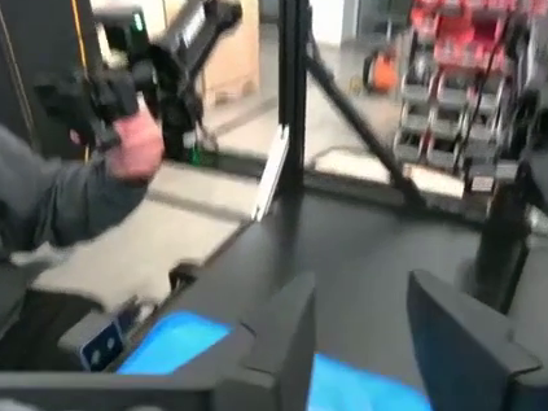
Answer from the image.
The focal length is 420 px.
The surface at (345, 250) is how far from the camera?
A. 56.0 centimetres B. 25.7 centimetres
A
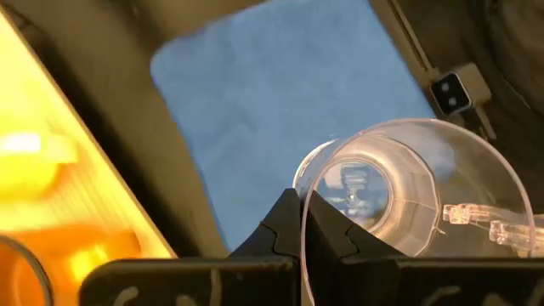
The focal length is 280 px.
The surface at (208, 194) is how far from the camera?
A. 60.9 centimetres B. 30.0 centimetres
B
